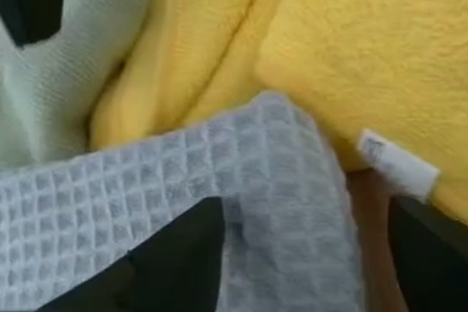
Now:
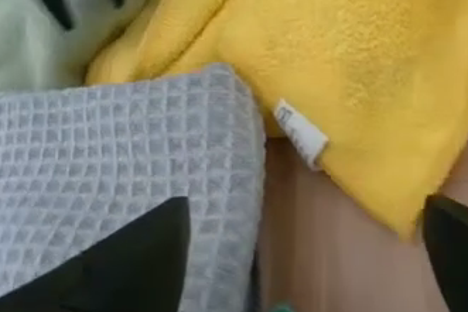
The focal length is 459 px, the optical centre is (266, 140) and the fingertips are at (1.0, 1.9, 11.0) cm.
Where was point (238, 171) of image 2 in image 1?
[322, 233]
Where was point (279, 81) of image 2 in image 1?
[356, 105]
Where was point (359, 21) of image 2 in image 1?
[448, 10]
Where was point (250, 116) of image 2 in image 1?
[322, 154]
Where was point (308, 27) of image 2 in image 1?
[381, 28]
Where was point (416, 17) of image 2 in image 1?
out of view
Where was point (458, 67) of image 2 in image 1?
out of view
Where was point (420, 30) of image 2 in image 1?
out of view
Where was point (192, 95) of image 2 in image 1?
[245, 136]
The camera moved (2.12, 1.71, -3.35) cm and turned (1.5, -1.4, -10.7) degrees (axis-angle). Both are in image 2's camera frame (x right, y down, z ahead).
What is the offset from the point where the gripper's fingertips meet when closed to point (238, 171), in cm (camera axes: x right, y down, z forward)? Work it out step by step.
Same point in image 1: (322, 233)
Lens distortion: small
With the camera's turn undone = (322, 233) rotated by (-1.5, 1.4, 10.7) degrees = (314, 256)
Parallax in y = 256 − 171 = 85 px
Pixels from centre = 256 − 140 = 116 px
Depth = (focal length × move down − pixels from centre × move ahead) ÷ parallax = (459 × 1.71 − 116 × (-3.35)) ÷ 85 = (784.89 − (-388.6)) ÷ 85 = 1173.49 ÷ 85 = 13.8 cm
Right of the camera = (x − centre x) × depth ÷ focal length = (238 − 266) × 13.8 ÷ 459 = -0.8 cm
Down from the camera = (y − centre y) × depth ÷ focal length = (171 − 140) × 13.8 ÷ 459 = 0.9 cm
Offset = (right, down, depth) − fingertips = (-0.8, 0.9, 13.8) − (1.0, 1.9, 11.0) = (-1.8, -1.0, 2.8) cm
Between the fingers? no
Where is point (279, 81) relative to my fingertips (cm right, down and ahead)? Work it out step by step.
Same point in image 1: (356, 105)
Lens distortion: small
With the camera's turn undone = (356, 105) rotated by (-1.5, 1.4, 10.7) degrees = (371, 135)
Parallax in x = 371 − 279 = 92 px
Pixels from centre = 371 − 266 = 105 px
Depth = (focal length × move right − pixels from centre × move ahead) ÷ parallax = (459 × 2.12 − 105 × (-3.35)) ÷ 92 = (973.08 − (-351.75)) ÷ 92 = 1324.83 ÷ 92 = 14.4 cm
Right of the camera = (x − centre x) × depth ÷ focal length = (279 − 266) × 14.4 ÷ 459 = 0.4 cm
Down from the camera = (y − centre y) × depth ÷ focal length = (81 − 140) × 14.4 ÷ 459 = -1.9 cm
Offset = (right, down, depth) − fingertips = (0.4, -1.9, 14.4) − (1.0, 1.9, 11.0) = (-0.6, -3.8, 3.4) cm
Between the fingers? no
